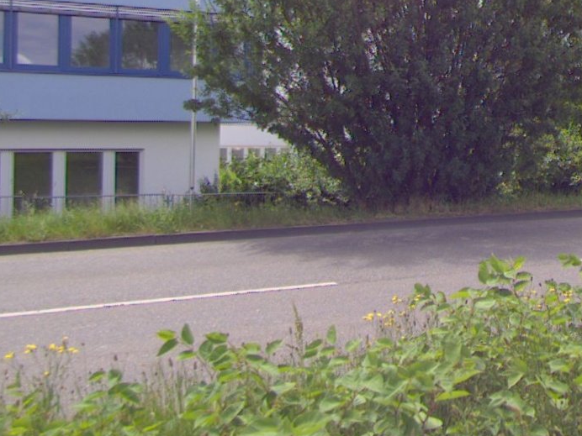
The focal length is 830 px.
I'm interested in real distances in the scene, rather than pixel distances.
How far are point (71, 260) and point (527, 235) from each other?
5430mm

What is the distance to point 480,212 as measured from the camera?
1267 cm

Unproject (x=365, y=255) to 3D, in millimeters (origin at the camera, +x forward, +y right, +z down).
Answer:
(9221, 832, 403)

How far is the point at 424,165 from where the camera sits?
43.1 feet

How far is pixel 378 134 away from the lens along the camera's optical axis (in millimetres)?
12707

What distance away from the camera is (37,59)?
2244 centimetres

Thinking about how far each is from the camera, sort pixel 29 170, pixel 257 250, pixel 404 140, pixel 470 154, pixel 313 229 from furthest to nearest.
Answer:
pixel 29 170, pixel 470 154, pixel 404 140, pixel 313 229, pixel 257 250

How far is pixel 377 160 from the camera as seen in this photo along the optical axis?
12.8m

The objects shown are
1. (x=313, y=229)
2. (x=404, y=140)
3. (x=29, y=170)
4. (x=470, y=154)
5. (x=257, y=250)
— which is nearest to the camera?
(x=257, y=250)

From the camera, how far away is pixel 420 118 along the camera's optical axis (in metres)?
13.8

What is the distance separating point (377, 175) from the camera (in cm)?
1321

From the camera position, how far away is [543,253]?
9182 millimetres

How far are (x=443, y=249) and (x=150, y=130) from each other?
1592 centimetres

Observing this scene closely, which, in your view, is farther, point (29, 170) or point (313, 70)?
point (29, 170)

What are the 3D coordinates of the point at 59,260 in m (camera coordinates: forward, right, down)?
(9.47, -2.38, 0.39)

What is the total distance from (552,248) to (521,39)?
15.6ft

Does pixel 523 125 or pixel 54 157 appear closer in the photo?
pixel 523 125

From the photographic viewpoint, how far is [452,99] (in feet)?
40.3

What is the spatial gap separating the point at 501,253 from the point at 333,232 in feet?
8.51

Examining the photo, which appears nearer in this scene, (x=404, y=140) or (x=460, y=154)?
(x=404, y=140)

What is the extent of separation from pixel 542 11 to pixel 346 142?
4.08m

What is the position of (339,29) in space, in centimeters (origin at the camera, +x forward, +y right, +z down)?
(1133, 66, -249)

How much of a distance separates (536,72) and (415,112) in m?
2.21
